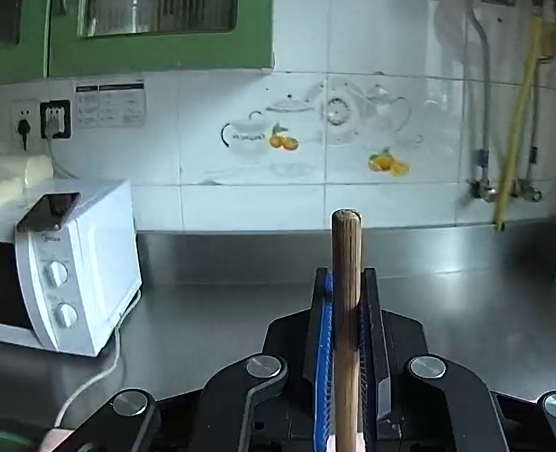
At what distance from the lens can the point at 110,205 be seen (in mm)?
786

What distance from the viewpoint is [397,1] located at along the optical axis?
85.3 centimetres

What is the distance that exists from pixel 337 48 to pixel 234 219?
1.482 feet

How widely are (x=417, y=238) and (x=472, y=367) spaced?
0.421 meters

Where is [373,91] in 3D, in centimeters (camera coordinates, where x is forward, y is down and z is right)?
(92.2, -30.2, 21.1)

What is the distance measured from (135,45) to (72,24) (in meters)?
0.117

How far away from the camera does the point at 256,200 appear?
0.994 meters

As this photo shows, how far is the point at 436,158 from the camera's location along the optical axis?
38.32 inches

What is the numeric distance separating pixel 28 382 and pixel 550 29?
1.339 m

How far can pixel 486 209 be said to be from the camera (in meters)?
1.014

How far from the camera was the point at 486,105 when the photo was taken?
923 mm

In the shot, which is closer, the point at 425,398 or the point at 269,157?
the point at 425,398

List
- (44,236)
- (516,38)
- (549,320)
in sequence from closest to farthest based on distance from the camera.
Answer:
1. (44,236)
2. (549,320)
3. (516,38)

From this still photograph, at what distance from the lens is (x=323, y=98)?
3.037 feet

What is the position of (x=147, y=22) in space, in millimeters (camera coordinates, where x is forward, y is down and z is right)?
(693, -351, -247)

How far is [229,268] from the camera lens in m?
1.020

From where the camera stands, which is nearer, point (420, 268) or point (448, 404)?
point (448, 404)

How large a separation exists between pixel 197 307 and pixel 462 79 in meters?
0.795

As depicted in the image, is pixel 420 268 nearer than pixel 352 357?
No

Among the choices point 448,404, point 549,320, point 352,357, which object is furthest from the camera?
point 549,320

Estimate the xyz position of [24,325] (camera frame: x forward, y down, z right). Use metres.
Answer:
(0.675, 0.190, -0.461)

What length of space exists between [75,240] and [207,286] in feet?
1.385

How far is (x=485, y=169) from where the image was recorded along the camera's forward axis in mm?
966
